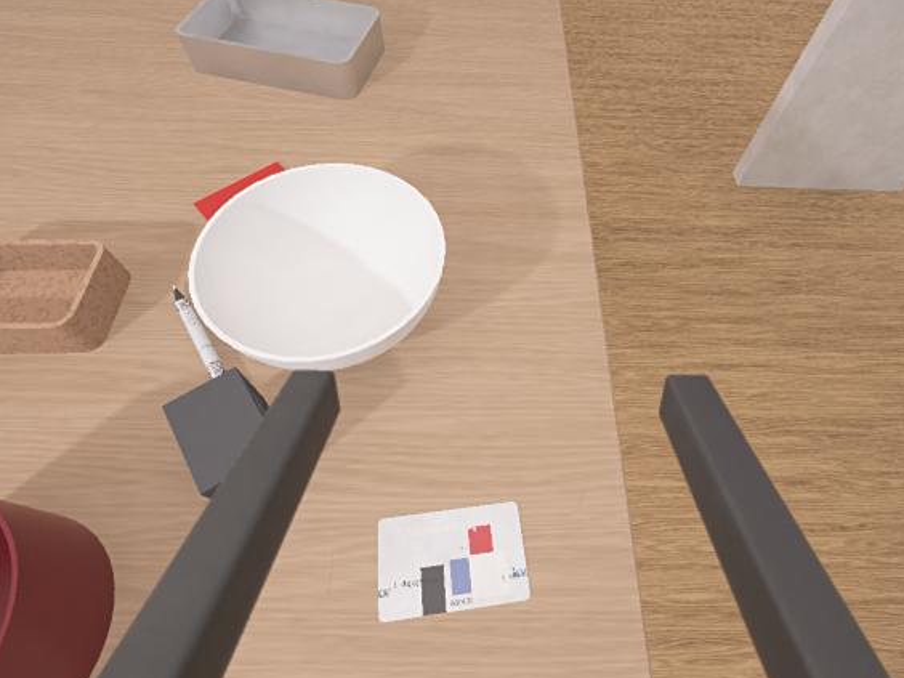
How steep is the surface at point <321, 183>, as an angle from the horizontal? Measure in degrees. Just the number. 77
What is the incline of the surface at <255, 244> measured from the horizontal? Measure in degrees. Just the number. 61
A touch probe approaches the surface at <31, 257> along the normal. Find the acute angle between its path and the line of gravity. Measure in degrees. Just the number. 90
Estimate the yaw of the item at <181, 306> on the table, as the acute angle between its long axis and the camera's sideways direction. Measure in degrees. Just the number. 55
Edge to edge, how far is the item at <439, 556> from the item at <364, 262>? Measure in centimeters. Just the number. 9.5
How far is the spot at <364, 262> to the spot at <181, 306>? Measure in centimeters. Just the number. 13.4
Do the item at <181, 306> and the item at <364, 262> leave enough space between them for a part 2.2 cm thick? Yes.
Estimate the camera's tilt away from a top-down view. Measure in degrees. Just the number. 28
